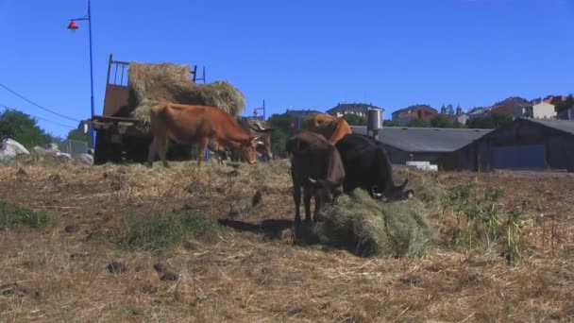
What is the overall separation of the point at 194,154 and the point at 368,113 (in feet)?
18.0

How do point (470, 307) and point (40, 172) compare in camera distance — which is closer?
point (470, 307)

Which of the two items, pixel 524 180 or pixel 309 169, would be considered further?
pixel 524 180

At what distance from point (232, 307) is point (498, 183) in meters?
9.52

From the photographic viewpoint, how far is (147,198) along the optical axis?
37.6 ft

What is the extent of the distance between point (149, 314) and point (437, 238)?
4.12 m

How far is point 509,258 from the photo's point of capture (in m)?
7.80

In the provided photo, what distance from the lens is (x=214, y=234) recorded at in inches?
337

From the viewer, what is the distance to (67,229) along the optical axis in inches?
348

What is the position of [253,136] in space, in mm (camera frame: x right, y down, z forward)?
(-815, -608, 17172)

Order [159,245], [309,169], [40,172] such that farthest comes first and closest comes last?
[40,172] → [309,169] → [159,245]

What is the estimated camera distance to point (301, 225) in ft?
31.0

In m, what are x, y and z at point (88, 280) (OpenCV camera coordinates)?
(-1.88, 1.12, 6.66)

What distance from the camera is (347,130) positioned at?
14.1 metres

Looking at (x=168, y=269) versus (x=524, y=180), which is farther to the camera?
(x=524, y=180)

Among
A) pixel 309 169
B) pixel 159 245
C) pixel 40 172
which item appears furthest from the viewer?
pixel 40 172

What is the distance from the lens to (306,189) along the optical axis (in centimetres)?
965

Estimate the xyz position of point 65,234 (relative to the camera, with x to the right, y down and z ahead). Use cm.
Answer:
(-273, 90, 870)

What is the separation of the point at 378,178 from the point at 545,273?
331cm

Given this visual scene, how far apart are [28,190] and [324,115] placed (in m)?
7.03

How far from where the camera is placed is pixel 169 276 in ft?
22.3

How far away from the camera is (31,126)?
6431 cm

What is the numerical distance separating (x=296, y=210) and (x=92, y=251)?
2990 mm
